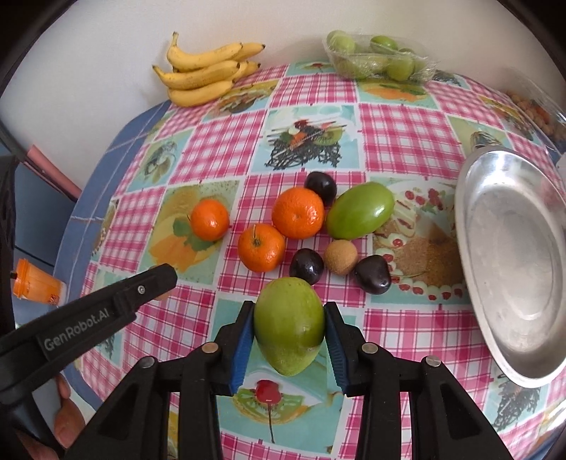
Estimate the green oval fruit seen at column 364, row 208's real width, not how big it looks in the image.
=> Around 3.5cm, I'd say.
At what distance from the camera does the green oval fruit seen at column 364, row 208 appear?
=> Depth: 14.4cm.
